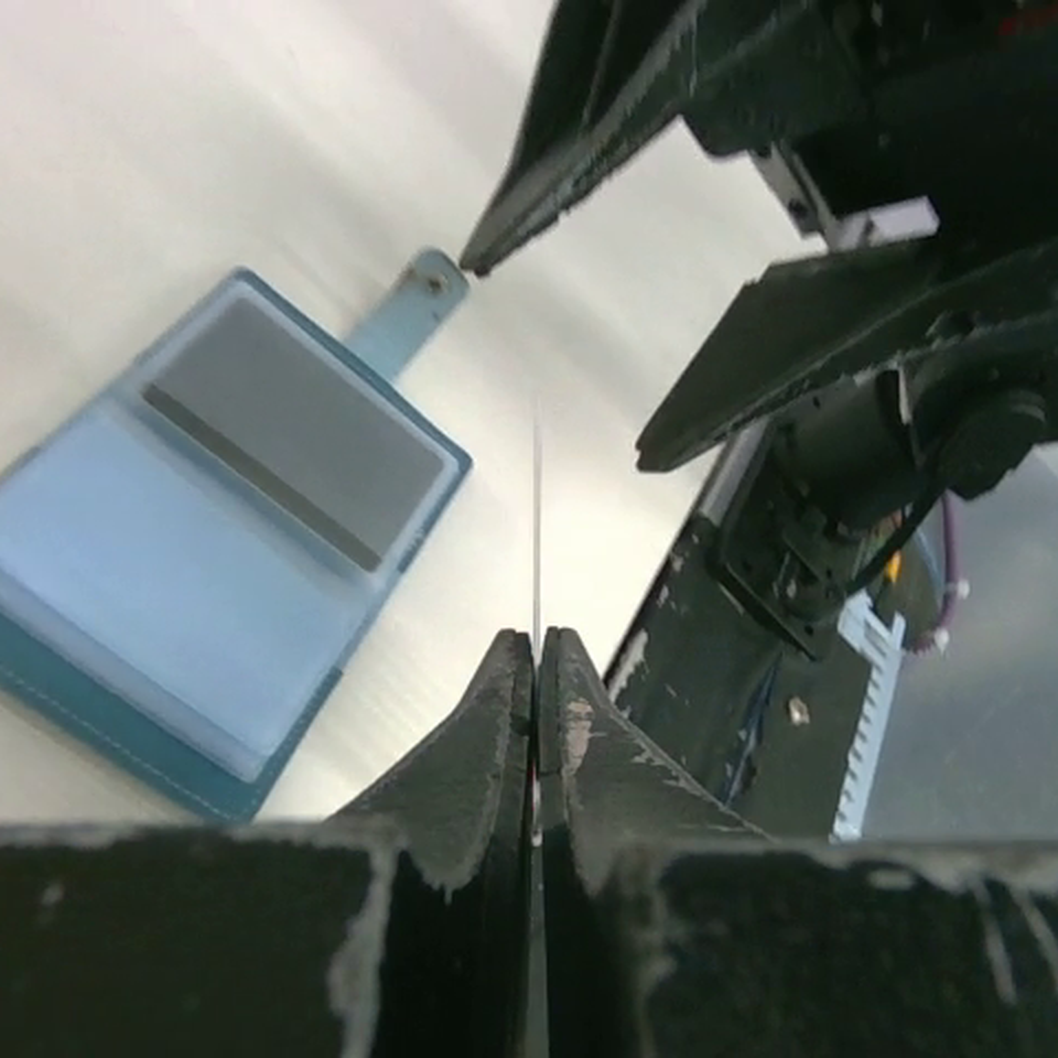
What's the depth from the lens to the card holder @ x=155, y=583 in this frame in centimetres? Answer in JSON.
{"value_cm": 25.1}
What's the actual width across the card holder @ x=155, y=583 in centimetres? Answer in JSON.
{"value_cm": 9.9}
